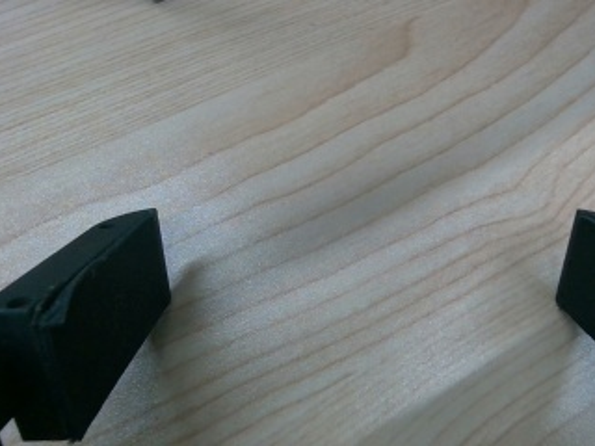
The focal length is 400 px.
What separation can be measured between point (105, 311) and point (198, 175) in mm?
82

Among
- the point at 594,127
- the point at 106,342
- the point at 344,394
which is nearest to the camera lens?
the point at 106,342

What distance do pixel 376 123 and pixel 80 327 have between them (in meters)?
0.123

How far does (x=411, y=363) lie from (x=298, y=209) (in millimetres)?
62

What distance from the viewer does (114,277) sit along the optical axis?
76mm

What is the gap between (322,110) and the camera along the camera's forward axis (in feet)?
0.519

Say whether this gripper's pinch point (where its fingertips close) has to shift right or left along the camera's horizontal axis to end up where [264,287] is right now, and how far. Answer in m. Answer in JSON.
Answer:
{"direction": "left", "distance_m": 0.029}

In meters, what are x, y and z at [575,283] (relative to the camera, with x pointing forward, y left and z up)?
(0.089, -0.065, -0.014)

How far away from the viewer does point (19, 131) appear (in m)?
0.161

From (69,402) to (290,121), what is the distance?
0.118 meters

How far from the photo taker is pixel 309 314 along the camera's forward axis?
12.5cm

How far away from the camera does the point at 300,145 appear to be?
152 millimetres

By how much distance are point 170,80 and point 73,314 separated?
0.127 meters

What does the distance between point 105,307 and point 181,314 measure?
0.056 m

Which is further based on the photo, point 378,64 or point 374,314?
point 378,64

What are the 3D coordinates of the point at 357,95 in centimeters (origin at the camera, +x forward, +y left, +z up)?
(16.1, -2.5, 5.1)

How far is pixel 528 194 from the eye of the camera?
0.138m

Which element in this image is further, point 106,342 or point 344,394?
point 344,394

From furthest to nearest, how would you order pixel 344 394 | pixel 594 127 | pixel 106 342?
1. pixel 594 127
2. pixel 344 394
3. pixel 106 342

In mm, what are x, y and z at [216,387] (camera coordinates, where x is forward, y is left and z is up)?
(118, 23, -48)

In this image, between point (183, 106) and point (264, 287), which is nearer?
point (264, 287)

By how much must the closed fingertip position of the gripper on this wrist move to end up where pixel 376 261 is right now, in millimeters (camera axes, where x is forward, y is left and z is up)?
(20, -7, -6)

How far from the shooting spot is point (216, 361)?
12.1 cm

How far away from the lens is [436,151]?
5.81 inches

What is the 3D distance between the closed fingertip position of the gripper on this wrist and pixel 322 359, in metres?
0.037

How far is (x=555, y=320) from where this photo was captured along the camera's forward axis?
120 millimetres

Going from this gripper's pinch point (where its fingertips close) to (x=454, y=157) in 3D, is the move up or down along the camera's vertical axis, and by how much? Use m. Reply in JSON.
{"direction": "up", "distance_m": 0.031}
